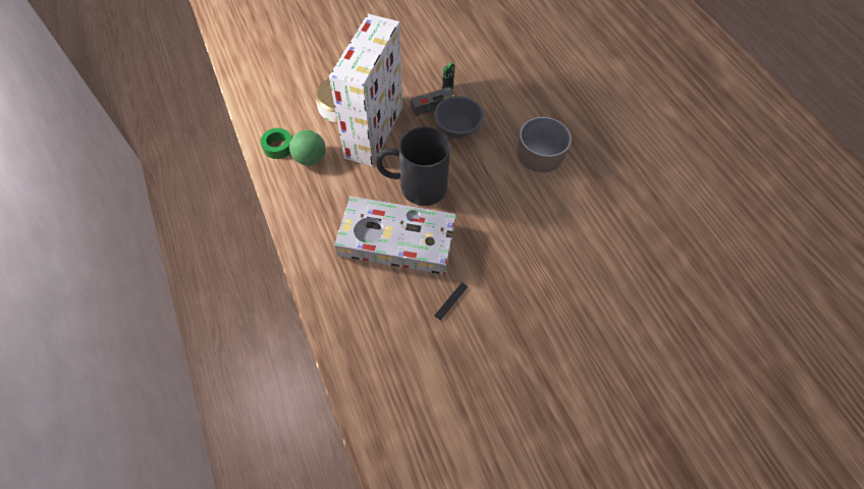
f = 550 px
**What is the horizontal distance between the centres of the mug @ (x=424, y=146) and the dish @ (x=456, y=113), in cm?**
13.8cm

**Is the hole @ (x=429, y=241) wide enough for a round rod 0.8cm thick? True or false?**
true

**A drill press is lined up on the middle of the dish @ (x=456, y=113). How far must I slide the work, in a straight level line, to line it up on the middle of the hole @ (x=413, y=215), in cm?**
21.4cm

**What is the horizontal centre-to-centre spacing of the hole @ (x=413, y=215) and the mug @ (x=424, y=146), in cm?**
7.8cm

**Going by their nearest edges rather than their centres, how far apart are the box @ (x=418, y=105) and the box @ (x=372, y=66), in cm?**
1.3cm

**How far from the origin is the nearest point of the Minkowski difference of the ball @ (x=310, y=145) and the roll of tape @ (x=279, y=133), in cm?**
0.9cm

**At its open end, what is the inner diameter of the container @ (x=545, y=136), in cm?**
7.8cm

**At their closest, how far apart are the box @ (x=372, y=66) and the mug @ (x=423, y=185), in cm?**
3.2cm

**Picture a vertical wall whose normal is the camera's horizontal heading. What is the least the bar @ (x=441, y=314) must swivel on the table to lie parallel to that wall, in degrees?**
52°

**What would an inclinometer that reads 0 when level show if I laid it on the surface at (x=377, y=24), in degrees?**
0°

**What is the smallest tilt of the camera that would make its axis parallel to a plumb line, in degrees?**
30°

